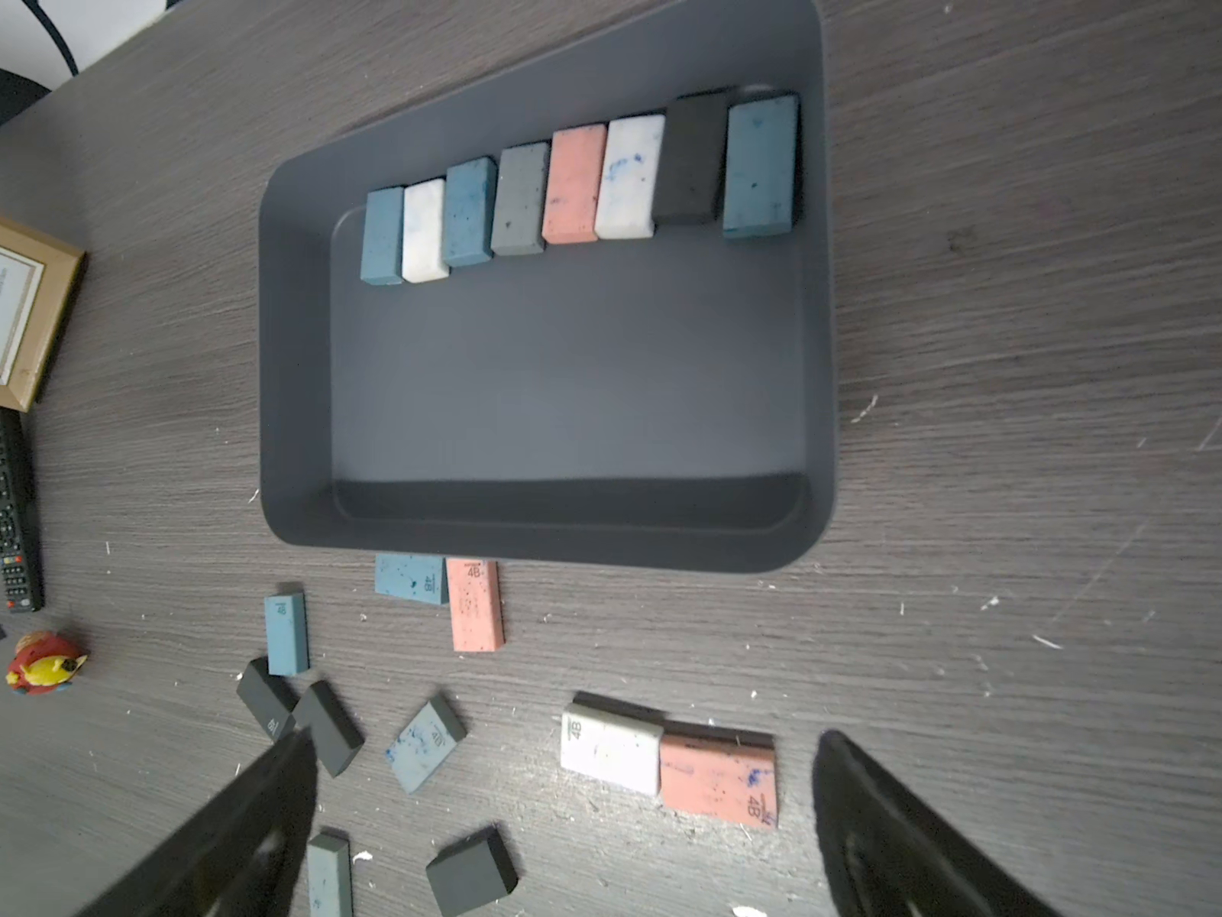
> Does the width of the blue eraser located at 759,122 exceed 6 cm? Answer yes or no.
No.
> Quick one: the pink eraser located at 576,160 or the blue eraser located at 759,122, which is farther out from the camera?
The pink eraser.
> Checking: how far is the pink eraser located at 576,160 from the small red-yellow toy located at 46,663 in cm?
54.1 cm.
> how far is it the blue eraser located at 759,122 to the white eraser located at 632,150
I need it in cm.
5.1 cm.
